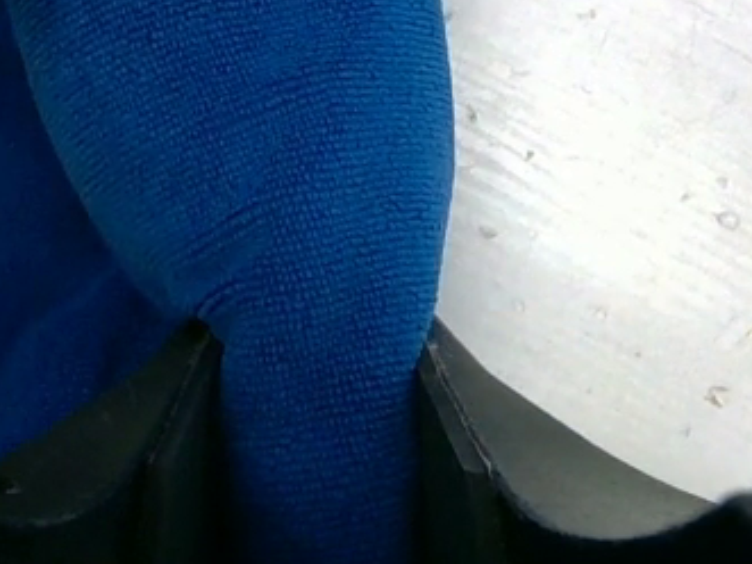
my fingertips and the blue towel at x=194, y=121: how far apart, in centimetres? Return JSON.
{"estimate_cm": 4.8}
